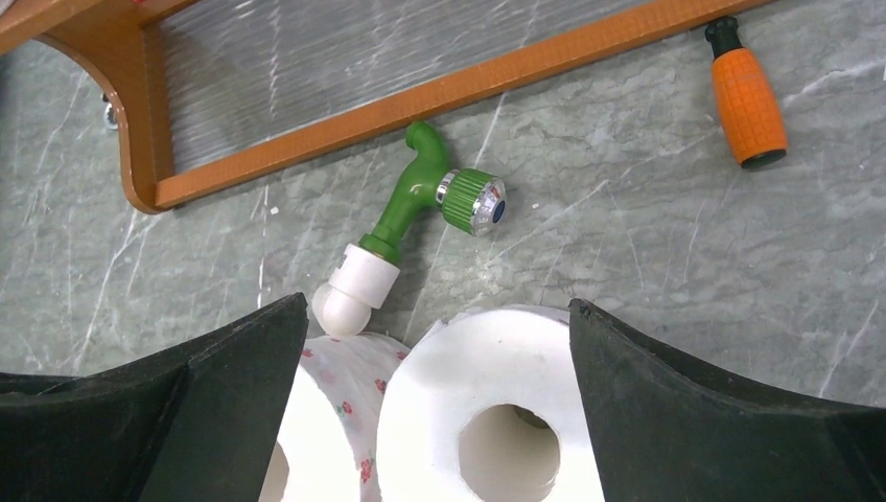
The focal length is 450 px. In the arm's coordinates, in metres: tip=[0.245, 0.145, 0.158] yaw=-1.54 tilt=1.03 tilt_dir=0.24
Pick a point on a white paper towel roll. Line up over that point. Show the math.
White paper towel roll: pixel (463, 450)
Where the gripper would land: (466, 306)
Error right in the image ≈ -0.002 m
Error up in the image ≈ -0.057 m
Image right, in the arm's axes = (cos(yaw), sin(yaw)) = (cos(-1.54), sin(-1.54)) = (0.031, -1.000)
Image up, in the arm's axes = (-sin(yaw), cos(yaw)) = (1.000, 0.031)
Move = error right × image right + error up × image up = -0.002 × (0.031, -1.000) + (-0.057) × (1.000, 0.031) = (-0.057, 0.000) m
Target = tip + move = (0.245, 0.145) + (-0.057, 0.000) = (0.188, 0.145) m
Length of the move = √((-0.057)² + 0.000²) = 0.057 m
Lined up before moving (within 0.02 m)? 0.057 ≥ 0.02, so no
